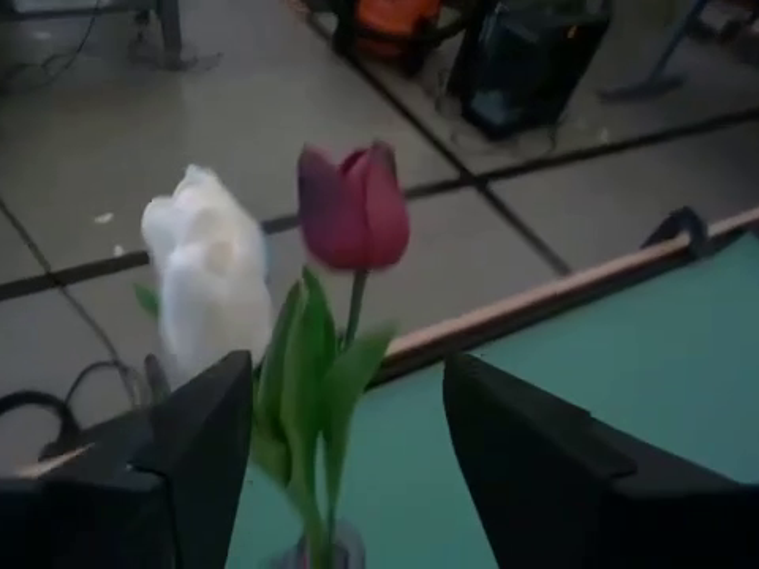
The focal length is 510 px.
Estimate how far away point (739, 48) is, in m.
3.779
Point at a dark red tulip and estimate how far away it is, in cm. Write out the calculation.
Pixel: (353, 206)
Edges: (300, 214), (405, 204)
Size in pixels = √((405 - 300)² + (214 - 204)²) = 105 px
Physical size ≈ 3.7 cm
Depth = focal length · physical size / size in pixels = 510 · 3.7 / 105 = 18.0 cm
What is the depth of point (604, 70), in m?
3.178
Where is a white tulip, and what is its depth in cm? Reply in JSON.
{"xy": [206, 271], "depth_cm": 13.1}
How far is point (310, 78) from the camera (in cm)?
272.9
